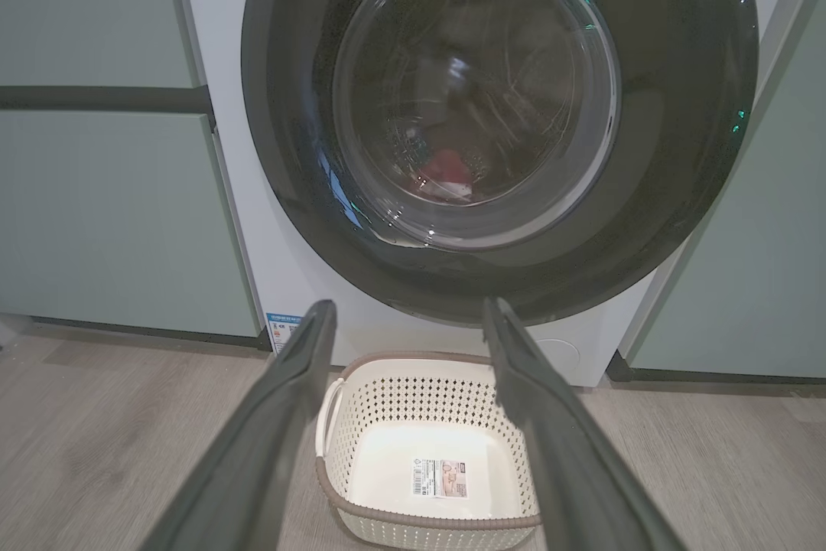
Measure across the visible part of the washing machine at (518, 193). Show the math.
Real size ≈ 56.5 cm
Endpoints: (231, 193), (717, 193)
Size in the image = 717 - 231 = 486 px
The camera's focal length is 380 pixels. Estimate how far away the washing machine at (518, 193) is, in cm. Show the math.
Distance = focal length · real size / size in the image = 380 · 56.5 / 486 = 44.2 cm
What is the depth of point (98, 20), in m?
0.396
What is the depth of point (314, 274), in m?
0.580
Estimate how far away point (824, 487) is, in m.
0.565
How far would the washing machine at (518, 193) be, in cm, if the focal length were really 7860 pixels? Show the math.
Distance = focal length · real size / size in the image = 7860 · 56.5 / 486 = 913.8 cm
